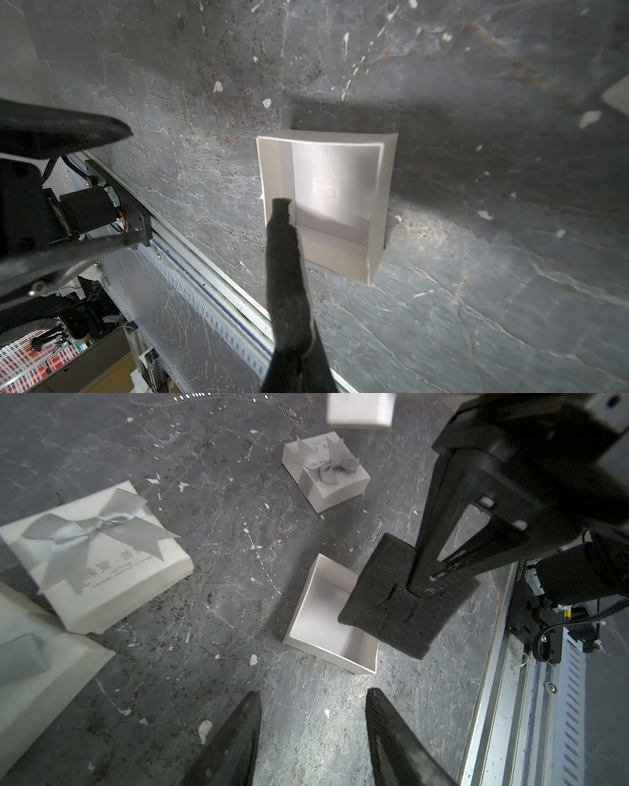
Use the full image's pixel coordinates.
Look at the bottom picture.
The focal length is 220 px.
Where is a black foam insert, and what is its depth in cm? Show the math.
Location: (391, 613)
Edges: (359, 575), (447, 621)
Size in pixels = √((447 - 359)² + (621 - 575)²) = 99 px
Real size ≈ 6.4 cm
Distance = focal length × real size / size in pixels = 220 × 6.4 / 99 = 14.2 cm
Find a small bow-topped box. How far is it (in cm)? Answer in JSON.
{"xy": [326, 471], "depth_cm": 23.7}
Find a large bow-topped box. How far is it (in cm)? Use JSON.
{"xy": [102, 556], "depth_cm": 13.9}
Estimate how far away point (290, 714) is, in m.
0.172
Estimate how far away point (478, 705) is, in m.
0.221
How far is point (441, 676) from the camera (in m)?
0.221
